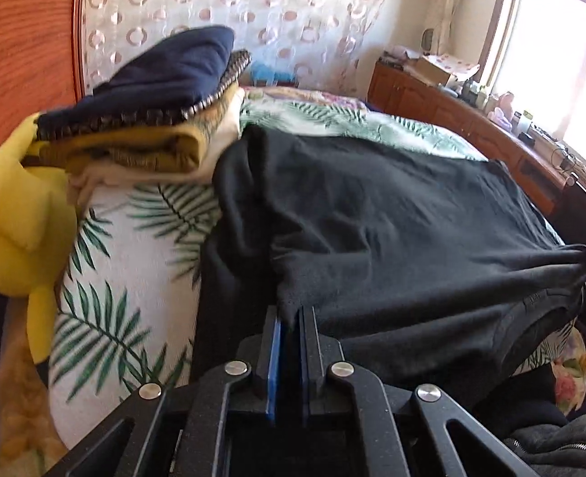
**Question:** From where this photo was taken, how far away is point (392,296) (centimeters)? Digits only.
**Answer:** 16.5

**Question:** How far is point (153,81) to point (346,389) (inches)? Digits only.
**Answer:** 10.9

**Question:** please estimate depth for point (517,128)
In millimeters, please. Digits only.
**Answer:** 1186

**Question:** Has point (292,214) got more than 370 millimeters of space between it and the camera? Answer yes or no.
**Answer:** no

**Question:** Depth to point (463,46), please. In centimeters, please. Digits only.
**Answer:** 146.3

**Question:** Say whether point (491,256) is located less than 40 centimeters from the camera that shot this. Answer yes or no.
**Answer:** yes

